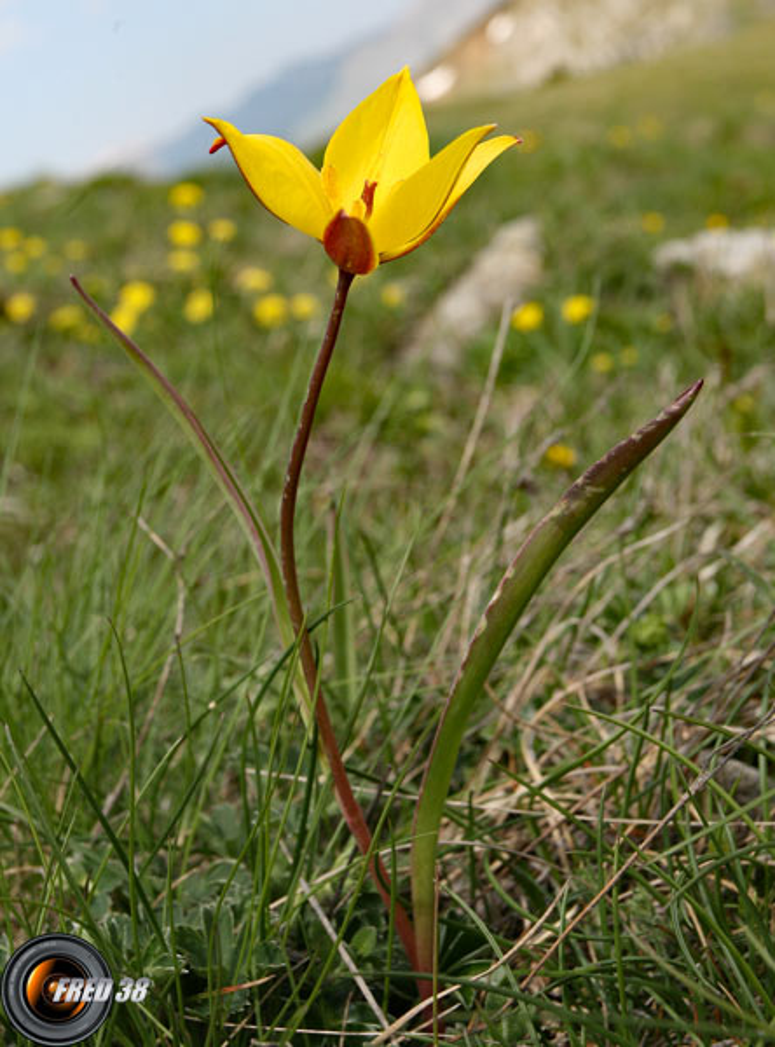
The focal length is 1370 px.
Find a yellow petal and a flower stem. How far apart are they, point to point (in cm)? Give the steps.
Yellow petal: pixel (377, 142), depth: about 28.4 cm
Flower stem: pixel (301, 625), depth: about 28.9 cm
Offset in the image plane: about 10.2 cm
Depth offset = 28.9 - 28.4 = 0.5 cm
Distance = sqrt(offset in the image plane^2 + depth offset^2) = sqrt(10.2^2 + 0.5^2) = 10.2 cm
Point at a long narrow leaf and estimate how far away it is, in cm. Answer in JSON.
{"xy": [496, 639], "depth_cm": 27.6}
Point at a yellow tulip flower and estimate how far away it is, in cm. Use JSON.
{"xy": [367, 177], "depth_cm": 28.3}
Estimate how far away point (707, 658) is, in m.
0.408
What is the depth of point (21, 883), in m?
0.348
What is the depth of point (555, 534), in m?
0.270
